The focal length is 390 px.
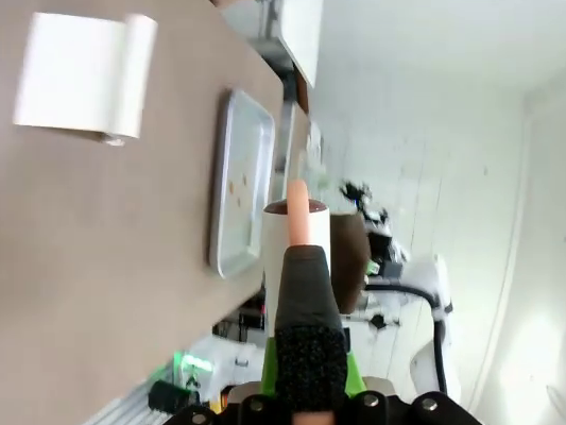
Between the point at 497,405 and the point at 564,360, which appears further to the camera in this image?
the point at 497,405

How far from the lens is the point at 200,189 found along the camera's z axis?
2.126 ft

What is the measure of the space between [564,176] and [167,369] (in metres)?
3.029

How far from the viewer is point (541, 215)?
9.253 feet

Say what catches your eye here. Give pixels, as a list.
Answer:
- roller (295,240)

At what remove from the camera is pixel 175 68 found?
1.684ft

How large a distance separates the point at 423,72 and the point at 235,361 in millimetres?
3457

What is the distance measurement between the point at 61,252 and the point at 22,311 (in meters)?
0.074

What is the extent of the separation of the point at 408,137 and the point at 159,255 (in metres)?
3.414

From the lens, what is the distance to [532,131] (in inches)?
122.68

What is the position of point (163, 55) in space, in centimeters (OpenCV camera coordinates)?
(-16.1, -21.4, 47.9)

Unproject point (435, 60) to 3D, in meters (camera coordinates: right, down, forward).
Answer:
(1.417, -1.430, 3.214)

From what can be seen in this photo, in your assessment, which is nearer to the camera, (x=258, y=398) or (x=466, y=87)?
(x=258, y=398)

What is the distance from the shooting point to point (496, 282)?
3.381 m

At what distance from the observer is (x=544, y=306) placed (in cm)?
249.9

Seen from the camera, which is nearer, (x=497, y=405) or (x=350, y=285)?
(x=350, y=285)

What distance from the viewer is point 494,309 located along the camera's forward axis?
133.40 inches

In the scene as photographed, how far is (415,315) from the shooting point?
346.0cm
